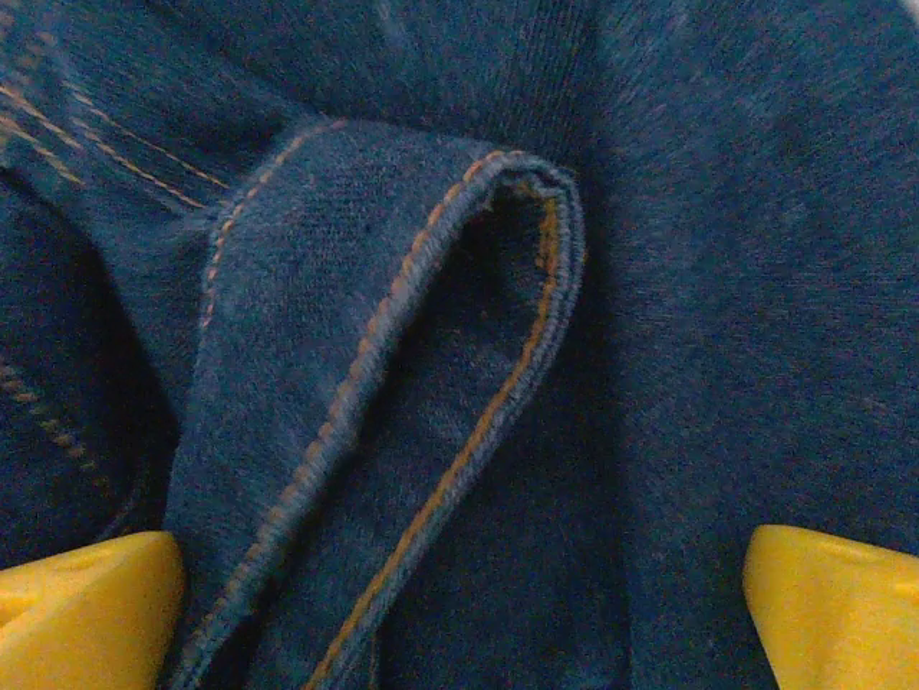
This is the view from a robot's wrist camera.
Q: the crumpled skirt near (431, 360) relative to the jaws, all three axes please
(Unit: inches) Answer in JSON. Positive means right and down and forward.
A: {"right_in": -0.2, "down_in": -1.3, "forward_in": 0.3}
